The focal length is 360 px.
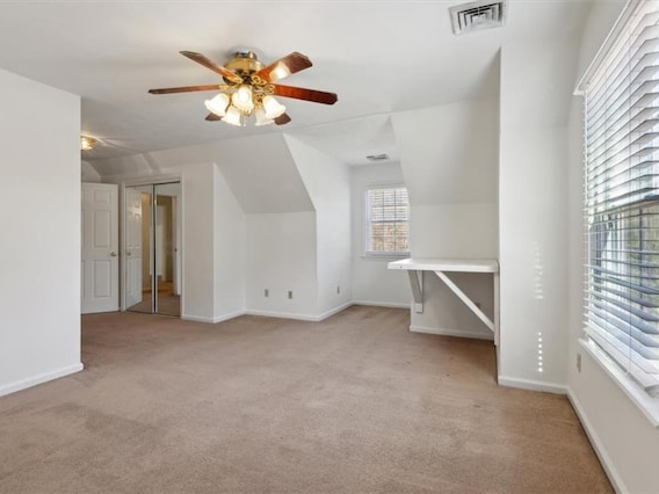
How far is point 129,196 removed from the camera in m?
5.75

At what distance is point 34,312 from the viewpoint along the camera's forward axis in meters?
2.75

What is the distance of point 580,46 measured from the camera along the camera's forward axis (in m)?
2.33

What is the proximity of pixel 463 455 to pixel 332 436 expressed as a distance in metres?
0.70

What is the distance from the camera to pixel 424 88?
120 inches

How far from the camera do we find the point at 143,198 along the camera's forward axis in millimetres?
7013

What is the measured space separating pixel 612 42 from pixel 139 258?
21.0 ft

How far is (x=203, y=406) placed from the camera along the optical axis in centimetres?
240

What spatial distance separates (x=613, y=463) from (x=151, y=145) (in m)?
5.31

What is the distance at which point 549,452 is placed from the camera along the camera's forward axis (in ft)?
6.28

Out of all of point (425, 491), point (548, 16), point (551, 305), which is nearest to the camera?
point (425, 491)

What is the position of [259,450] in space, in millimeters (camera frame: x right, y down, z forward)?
(-375, 1081, 1906)

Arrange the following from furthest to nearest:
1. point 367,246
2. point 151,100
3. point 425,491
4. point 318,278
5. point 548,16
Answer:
point 367,246 > point 318,278 > point 151,100 > point 548,16 > point 425,491

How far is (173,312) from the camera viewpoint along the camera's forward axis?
5.43 meters

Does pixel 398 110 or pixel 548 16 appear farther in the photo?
pixel 398 110

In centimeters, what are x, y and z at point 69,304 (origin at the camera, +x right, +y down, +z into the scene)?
(-221, 49, 300)

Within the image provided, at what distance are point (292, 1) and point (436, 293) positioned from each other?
3.37m

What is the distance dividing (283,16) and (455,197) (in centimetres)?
280

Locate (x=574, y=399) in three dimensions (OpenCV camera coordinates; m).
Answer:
(1.60, 1.00, 2.40)

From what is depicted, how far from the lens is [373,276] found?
597 cm

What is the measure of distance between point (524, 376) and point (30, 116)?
425 cm

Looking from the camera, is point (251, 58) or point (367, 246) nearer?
point (251, 58)
